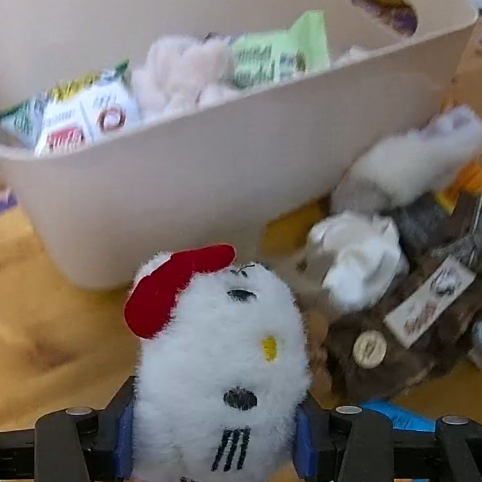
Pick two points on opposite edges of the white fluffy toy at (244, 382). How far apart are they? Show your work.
Physical span ≈ 4.4 cm
Edge pixels: (136, 388), (309, 379)
Apparent span = sqrt((309 - 136)^2 + (388 - 379)^2) = 173 px
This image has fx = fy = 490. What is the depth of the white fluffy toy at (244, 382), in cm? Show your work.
Distance = focal length * physical span / apparent span = 490 * 4.4 / 173 = 12.5 cm
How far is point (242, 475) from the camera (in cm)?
11.5
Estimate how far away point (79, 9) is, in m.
0.295
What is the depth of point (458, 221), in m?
0.233
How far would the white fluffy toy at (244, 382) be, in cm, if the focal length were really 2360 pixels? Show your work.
Distance = focal length * physical span / apparent span = 2360 * 4.4 / 173 = 60.0 cm
